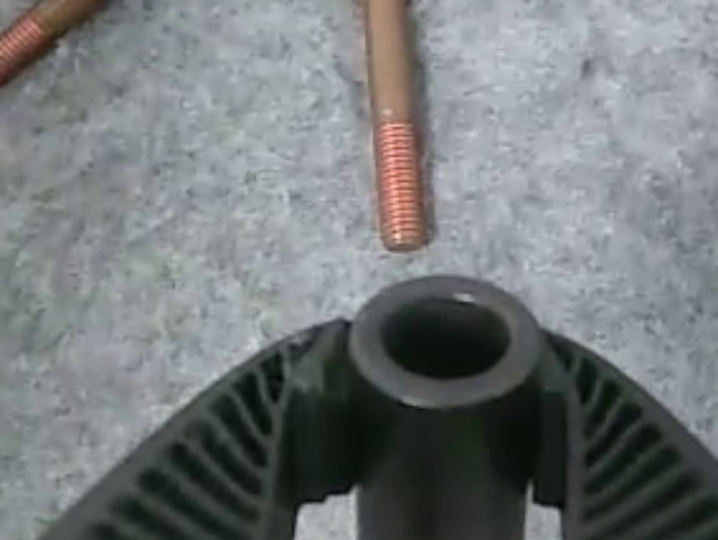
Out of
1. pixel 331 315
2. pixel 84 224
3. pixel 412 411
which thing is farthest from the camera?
pixel 84 224

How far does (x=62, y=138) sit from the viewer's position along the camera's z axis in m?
0.277

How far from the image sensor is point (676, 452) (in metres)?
0.107

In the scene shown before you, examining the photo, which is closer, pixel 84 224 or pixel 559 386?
pixel 559 386

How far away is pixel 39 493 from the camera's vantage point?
0.252 m

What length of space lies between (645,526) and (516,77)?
0.523ft

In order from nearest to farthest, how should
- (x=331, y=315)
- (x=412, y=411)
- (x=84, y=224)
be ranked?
(x=412, y=411)
(x=331, y=315)
(x=84, y=224)

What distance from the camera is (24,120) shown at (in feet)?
0.925

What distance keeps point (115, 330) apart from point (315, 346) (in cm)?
13.9

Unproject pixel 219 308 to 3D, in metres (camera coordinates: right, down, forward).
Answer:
(-0.029, 0.008, 0.252)

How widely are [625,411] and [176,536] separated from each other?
0.045 meters

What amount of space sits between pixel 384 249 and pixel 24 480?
89mm

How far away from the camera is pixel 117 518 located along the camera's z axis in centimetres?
10.0

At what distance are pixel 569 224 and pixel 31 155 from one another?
0.129m

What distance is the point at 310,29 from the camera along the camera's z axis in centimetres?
26.5

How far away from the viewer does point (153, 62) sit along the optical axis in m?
0.276

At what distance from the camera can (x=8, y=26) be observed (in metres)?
0.282

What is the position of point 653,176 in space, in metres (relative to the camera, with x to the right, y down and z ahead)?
(0.060, -0.019, 0.229)

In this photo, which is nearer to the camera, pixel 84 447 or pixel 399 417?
pixel 399 417

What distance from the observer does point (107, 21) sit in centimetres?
28.3

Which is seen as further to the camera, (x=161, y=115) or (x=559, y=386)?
(x=161, y=115)

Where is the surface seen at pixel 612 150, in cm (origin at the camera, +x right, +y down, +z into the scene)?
(5.2, -2.4, 23.4)

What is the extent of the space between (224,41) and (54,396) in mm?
87
